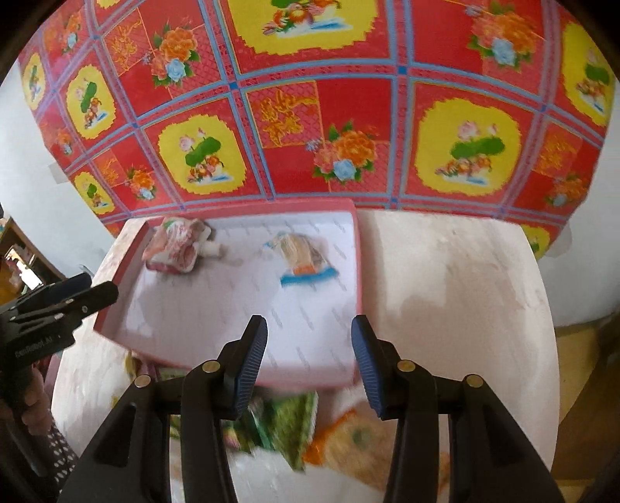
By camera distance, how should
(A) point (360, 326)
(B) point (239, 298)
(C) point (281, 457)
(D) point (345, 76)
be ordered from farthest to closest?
(B) point (239, 298)
(D) point (345, 76)
(C) point (281, 457)
(A) point (360, 326)

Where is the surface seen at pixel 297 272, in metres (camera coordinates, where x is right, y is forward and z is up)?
(-0.011, 0.203, -0.011)

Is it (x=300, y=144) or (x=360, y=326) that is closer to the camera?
(x=360, y=326)

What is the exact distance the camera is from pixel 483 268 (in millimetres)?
190

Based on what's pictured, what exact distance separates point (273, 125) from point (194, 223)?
0.468ft

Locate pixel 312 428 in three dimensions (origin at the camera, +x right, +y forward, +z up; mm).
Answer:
(1, 123, -108)

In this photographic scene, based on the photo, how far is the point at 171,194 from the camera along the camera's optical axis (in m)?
0.294

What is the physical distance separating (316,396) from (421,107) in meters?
0.240

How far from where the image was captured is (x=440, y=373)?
0.148m

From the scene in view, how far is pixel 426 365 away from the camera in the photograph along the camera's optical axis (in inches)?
6.08

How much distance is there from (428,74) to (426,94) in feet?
0.061

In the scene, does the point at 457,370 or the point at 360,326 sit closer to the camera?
the point at 360,326

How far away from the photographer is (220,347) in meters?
0.187

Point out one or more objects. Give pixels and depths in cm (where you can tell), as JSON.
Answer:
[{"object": "tray", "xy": [354, 271]}, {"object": "packet", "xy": [306, 259], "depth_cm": 20.8}, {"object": "pouch", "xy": [176, 248], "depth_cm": 23.0}]

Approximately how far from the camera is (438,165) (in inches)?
7.91

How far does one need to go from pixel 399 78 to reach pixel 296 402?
253 millimetres

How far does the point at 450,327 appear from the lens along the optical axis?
0.167 m

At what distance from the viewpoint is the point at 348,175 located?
237mm
